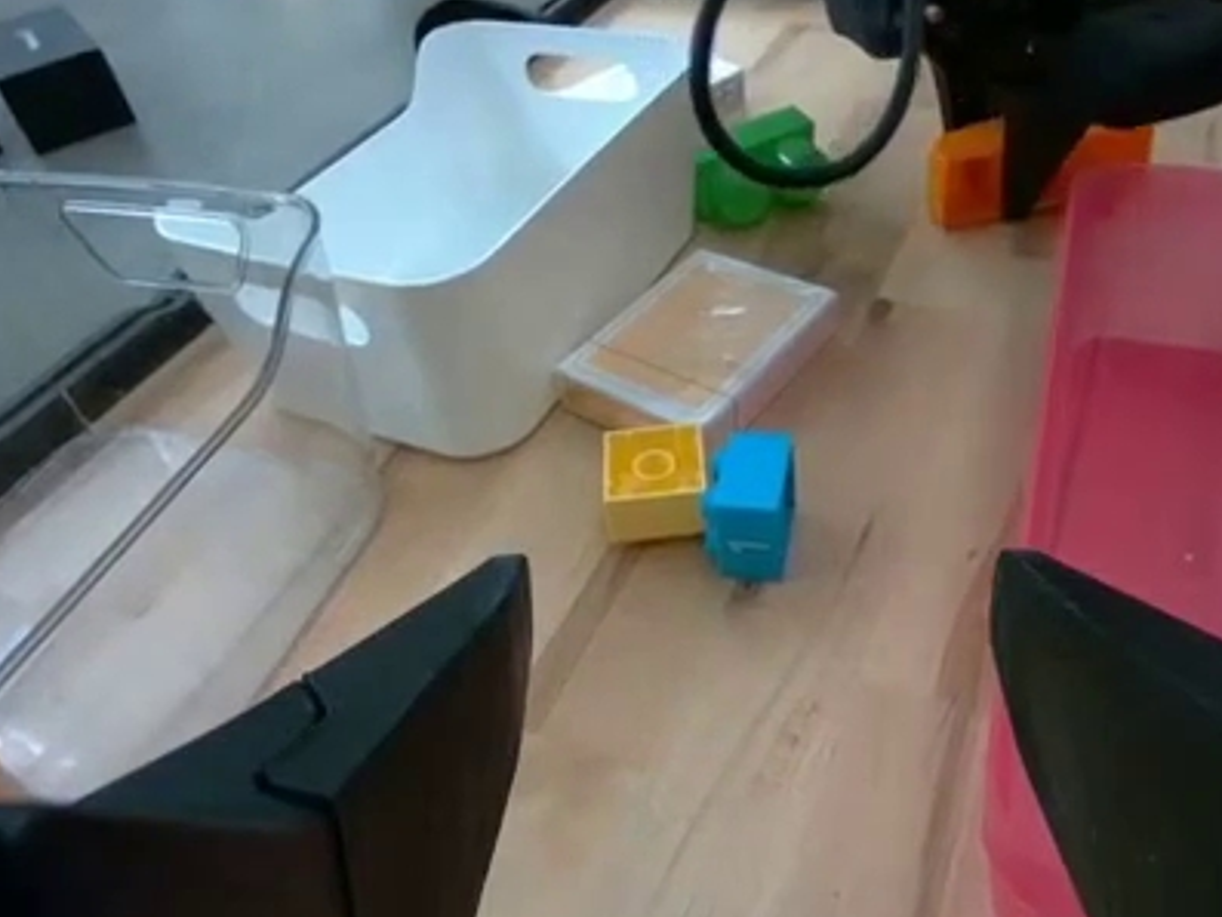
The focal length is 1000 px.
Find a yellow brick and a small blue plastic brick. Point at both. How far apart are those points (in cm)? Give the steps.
Yellow brick: at (657, 472), depth: about 31.6 cm
Small blue plastic brick: at (752, 481), depth: about 29.1 cm
Difference across the image: about 2.8 cm
Depth difference = 31.6 - 29.1 = 2.5 cm
Distance = sqrt(difference across the image^2 + depth difference^2) = sqrt(2.8^2 + 2.5^2) = 3.8 cm
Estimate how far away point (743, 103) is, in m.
0.546
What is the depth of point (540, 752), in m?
0.269
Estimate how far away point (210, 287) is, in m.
0.336
